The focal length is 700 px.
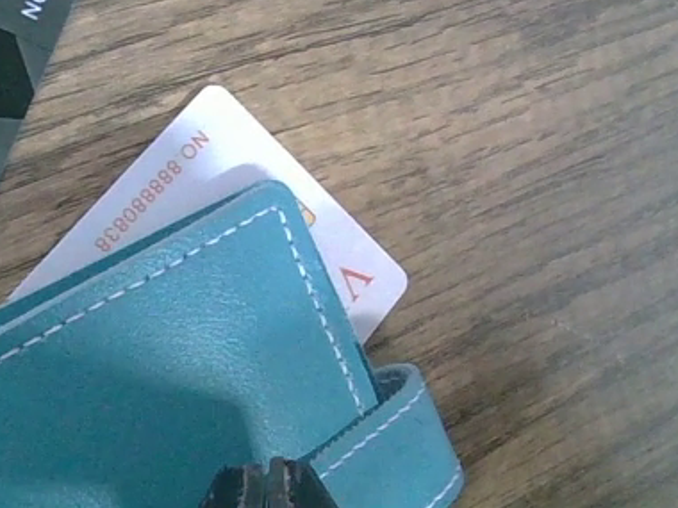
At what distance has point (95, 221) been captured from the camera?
0.114m

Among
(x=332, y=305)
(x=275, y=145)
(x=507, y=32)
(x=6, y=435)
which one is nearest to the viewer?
(x=6, y=435)

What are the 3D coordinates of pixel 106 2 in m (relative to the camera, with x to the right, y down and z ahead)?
(-0.039, -0.043, 0.114)

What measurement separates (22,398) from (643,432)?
0.138 metres

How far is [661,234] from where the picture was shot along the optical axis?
6.62 inches

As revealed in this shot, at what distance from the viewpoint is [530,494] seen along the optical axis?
0.153 meters

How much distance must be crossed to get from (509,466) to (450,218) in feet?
0.176

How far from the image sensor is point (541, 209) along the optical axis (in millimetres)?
154

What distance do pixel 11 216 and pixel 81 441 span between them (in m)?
0.042

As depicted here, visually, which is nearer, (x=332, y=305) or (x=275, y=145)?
(x=332, y=305)

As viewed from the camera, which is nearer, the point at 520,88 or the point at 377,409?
the point at 377,409

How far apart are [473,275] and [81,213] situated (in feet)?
0.257

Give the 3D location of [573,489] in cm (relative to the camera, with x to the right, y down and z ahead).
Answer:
(5.1, 5.1, 15.8)

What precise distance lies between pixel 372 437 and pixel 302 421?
0.012 meters

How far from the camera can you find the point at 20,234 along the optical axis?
109mm

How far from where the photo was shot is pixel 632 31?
164 mm

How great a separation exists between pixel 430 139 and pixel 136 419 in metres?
0.082

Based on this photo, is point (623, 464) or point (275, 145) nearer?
point (275, 145)

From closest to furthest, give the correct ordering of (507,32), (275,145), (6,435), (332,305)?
(6,435) → (332,305) → (275,145) → (507,32)

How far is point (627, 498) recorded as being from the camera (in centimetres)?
16.5

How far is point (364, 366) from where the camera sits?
109 millimetres

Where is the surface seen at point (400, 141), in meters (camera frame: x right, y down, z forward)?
(0.012, -0.022, 0.139)

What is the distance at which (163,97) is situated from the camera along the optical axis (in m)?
0.119
